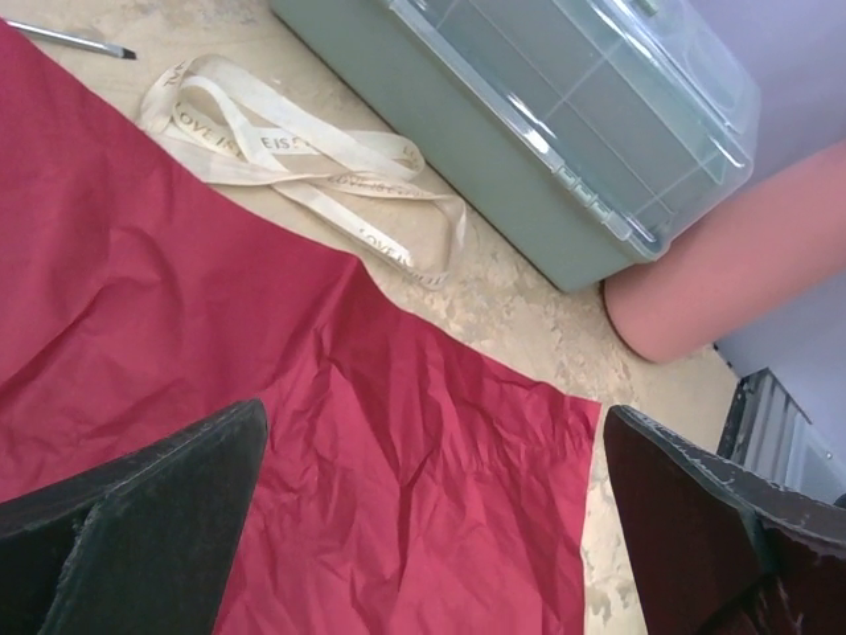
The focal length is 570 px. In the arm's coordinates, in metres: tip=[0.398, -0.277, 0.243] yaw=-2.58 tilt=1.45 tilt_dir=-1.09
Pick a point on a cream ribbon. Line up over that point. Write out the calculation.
Cream ribbon: at (226, 148)
Where the gripper would land: (228, 559)
Error right in the picture ≈ -0.065 m
Error up in the picture ≈ 0.277 m
Picture right, in the arm's axes = (cos(yaw), sin(yaw)) = (cos(-2.58), sin(-2.58)) = (-0.846, -0.533)
Picture up, in the arm's axes = (-sin(yaw), cos(yaw)) = (0.533, -0.846)
Move = error right · picture right + error up · picture up = -0.065 · (-0.846, -0.533) + 0.277 · (0.533, -0.846) = (0.203, -0.200) m
New position = tip + move = (0.398, -0.277) + (0.203, -0.200) = (0.601, -0.477) m
Length of the move = √(0.203² + (-0.200)²) = 0.285 m
Lined up already (within 0.02 m)? 0.285 ≥ 0.02, so no
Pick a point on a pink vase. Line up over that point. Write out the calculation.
Pink vase: at (830, 211)
Where the gripper would land: (228, 559)
Error right in the picture ≈ 0.357 m
Error up in the picture ≈ 0.261 m
Picture right, in the arm's axes = (cos(yaw), sin(yaw)) = (cos(-2.58), sin(-2.58)) = (-0.846, -0.533)
Picture up, in the arm's axes = (-sin(yaw), cos(yaw)) = (0.533, -0.846)
Move = error right · picture right + error up · picture up = 0.357 · (-0.846, -0.533) + 0.261 · (0.533, -0.846) = (-0.163, -0.411) m
New position = tip + move = (0.398, -0.277) + (-0.163, -0.411) = (0.235, -0.688) m
Length of the move = √((-0.163)² + (-0.411)²) = 0.442 m
Lined up already (within 0.02 m)? 0.442 ≥ 0.02, so no
